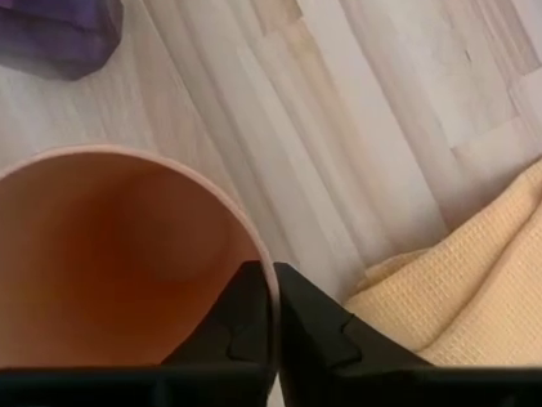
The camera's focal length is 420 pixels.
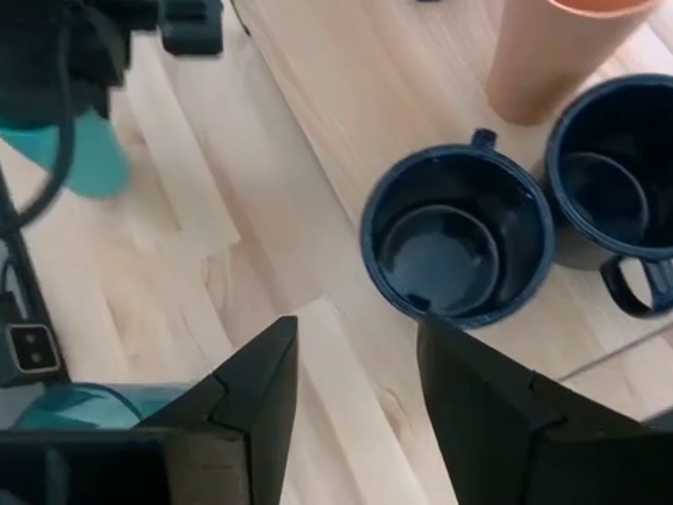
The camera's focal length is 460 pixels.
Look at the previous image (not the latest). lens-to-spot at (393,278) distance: 238mm
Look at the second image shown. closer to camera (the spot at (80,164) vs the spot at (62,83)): The spot at (62,83)
